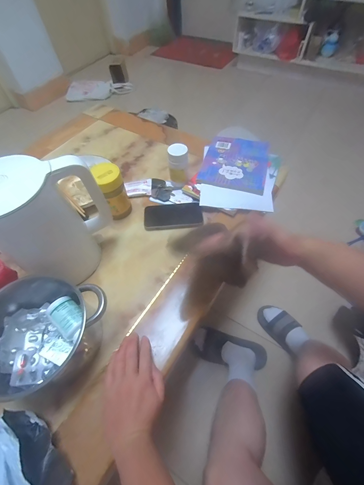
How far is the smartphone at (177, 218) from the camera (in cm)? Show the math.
Edge pixels: (144, 218), (203, 214)
Physical span across the view: about 14.9 cm
Span in pixels = sqrt((203 - 144)^2 + (218 - 214)^2) = 59 px
Focal length: about 230 px
Depth = focal length * physical span / span in pixels = 230 * 14.9 / 59 = 58.1 cm
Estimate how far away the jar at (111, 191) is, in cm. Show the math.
Edge pixels: (100, 163), (126, 217)
Physical span across the view: about 14.5 cm
Span in pixels = sqrt((126 - 100)^2 + (217 - 163)^2) = 60 px
Depth = focal length * physical span / span in pixels = 230 * 14.5 / 60 = 55.6 cm
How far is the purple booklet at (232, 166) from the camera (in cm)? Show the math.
Edge pixels: (204, 157), (267, 169)
Physical span across the view: about 18.5 cm
Span in pixels = sqrt((267 - 204)^2 + (169 - 157)^2) = 64 px
Depth = focal length * physical span / span in pixels = 230 * 18.5 / 64 = 66.5 cm
